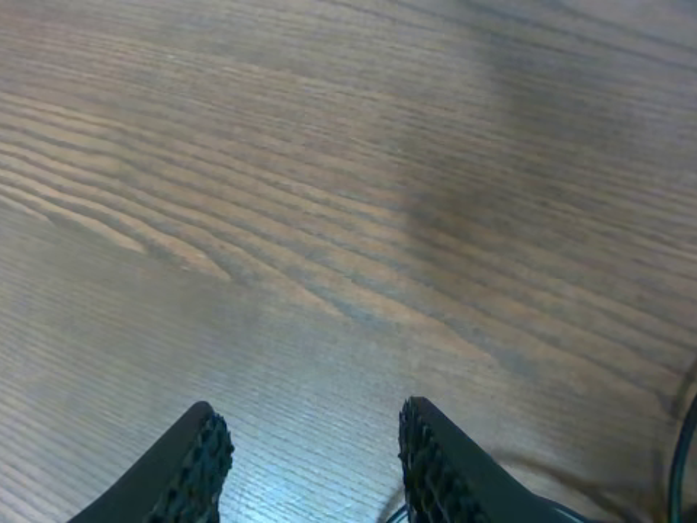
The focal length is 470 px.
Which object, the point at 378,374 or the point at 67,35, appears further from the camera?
the point at 67,35

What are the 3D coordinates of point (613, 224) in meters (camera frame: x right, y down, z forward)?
(0.145, -0.020, 0.270)

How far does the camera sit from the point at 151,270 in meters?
0.289

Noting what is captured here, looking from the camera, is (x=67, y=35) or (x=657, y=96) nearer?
(x=657, y=96)

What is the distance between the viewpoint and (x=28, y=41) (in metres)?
0.332

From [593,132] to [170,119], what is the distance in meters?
0.261

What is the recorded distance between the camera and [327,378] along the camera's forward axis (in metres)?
0.267

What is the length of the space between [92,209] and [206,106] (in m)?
0.103

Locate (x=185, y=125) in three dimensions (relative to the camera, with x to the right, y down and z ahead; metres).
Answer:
(-0.109, -0.091, 0.306)

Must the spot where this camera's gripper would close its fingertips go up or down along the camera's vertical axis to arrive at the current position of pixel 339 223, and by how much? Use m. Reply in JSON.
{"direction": "up", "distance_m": 0.057}

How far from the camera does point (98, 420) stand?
0.898 ft

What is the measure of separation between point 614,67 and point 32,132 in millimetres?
382

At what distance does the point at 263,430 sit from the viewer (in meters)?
0.265

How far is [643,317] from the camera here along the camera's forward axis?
0.853ft

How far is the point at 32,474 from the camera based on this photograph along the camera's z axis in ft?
0.889

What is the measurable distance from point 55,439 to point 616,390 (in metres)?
0.321

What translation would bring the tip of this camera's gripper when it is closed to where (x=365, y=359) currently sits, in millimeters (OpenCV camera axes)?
(18, 21, 173)

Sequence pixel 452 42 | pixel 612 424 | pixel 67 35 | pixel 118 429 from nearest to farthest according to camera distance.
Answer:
pixel 612 424 → pixel 118 429 → pixel 452 42 → pixel 67 35

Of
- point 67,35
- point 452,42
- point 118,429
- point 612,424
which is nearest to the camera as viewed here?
point 612,424

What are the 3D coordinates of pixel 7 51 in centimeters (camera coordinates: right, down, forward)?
(-25.7, -15.9, 33.2)

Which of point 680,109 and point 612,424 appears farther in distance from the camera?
point 680,109

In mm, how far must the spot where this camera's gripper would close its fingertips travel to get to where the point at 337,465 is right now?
181

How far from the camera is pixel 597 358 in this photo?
0.258m

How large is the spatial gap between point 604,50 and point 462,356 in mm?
200

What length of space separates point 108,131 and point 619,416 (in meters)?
0.352

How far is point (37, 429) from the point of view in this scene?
27.6 cm

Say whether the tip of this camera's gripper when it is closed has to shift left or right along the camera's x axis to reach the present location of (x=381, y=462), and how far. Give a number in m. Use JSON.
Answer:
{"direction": "right", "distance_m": 0.026}
